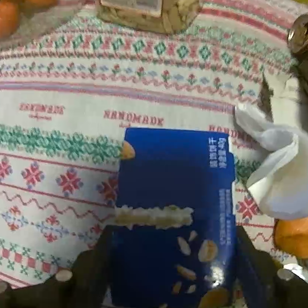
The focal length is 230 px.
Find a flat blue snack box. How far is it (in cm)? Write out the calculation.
Pixel: (176, 200)
Edge pixels: (114, 216), (236, 223)
Apparent size = √((236 - 114)² + (223 - 216)²) = 122 px
Physical size ≈ 5.7 cm
Distance = focal length · physical size / apparent size = 230 · 5.7 / 122 = 10.7 cm
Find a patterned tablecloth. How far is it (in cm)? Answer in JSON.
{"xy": [16, 163], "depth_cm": 13.0}
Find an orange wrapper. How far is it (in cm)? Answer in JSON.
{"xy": [306, 234], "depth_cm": 12.3}
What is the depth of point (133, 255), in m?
0.098
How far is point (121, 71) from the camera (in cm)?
15.3
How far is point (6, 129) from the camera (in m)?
0.134
